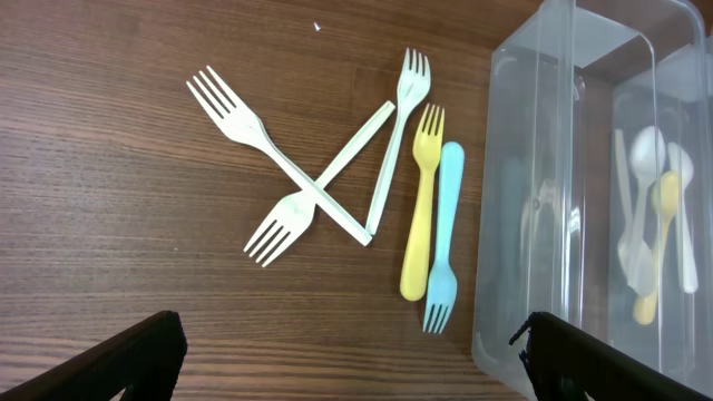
<question>If motion from the white fork at pixel (287, 221)'s position to the light blue fork at pixel (441, 279)'s position continued one more equal step, would it end up to the right or left of the light blue fork at pixel (441, 279)?</question>
<answer>right</answer>
<question>A tool is carried from the yellow fork at pixel (429, 134) straight over to the white fork at pixel (287, 221). Does it head left or right in the picture?</question>
<answer>left</answer>
